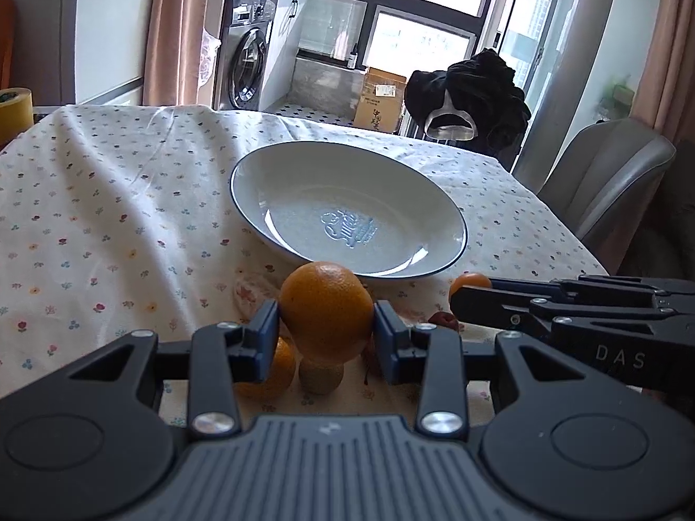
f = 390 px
Q: If I'm looking into the lens and want the brown round fruit seen at 325,305 moved next to the yellow tape roll, do I move it to my right or left?
A: right
Q: Is a rightward sweep from the image centre the one that risks meeting the yellow tape roll?
A: no
